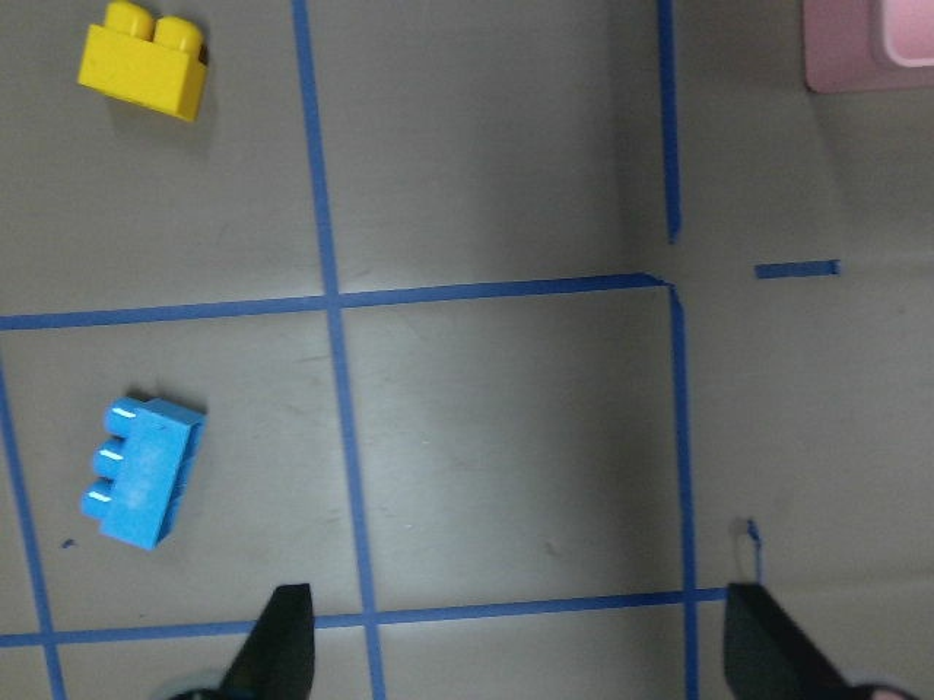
The camera is separated from the light-blue block near (143, 463) by 452 millimetres.
The side-to-side move that centers the gripper on the light-blue block near (143, 463) is 232 millimetres to the left.
The lateral move that lines the hand up with the yellow block near (148, 69) is 213 millimetres to the left.
For pointing at the yellow block near (148, 69), the required shift in the wrist image is up.
